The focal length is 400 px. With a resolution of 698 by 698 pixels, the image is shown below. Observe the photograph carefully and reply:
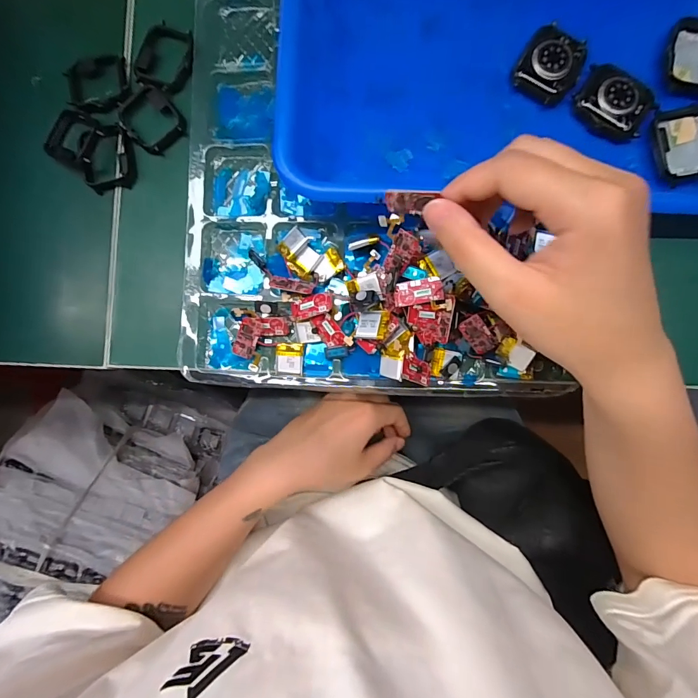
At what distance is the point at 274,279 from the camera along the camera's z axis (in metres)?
0.260

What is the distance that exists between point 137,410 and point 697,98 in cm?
93.6

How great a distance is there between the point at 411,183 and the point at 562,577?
1.064ft

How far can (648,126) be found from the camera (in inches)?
9.77

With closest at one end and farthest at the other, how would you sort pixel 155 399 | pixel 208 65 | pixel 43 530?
1. pixel 208 65
2. pixel 43 530
3. pixel 155 399

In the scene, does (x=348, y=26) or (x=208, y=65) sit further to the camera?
(x=208, y=65)

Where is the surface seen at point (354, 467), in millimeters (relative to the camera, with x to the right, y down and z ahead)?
(4, 95, 320)

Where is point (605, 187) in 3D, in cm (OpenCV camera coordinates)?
(9.6, -6.0, 14.9)

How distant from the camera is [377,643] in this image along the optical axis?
199 millimetres

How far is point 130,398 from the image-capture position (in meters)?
0.847

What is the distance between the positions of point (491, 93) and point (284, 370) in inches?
8.76

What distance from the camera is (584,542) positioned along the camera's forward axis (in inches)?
12.72

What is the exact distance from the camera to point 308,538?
290mm

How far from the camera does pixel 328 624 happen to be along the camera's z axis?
0.664ft

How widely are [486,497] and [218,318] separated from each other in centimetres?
25.9

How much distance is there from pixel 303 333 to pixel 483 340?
0.383 ft

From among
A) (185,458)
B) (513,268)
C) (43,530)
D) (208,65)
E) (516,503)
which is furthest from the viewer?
(185,458)

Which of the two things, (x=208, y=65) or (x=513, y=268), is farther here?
(x=208, y=65)

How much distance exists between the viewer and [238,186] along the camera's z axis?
0.934ft

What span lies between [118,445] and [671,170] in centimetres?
83.8

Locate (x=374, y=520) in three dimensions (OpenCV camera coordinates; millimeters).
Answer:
(20, 133, 309)

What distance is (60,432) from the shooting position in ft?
2.341

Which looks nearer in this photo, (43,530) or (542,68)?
(542,68)
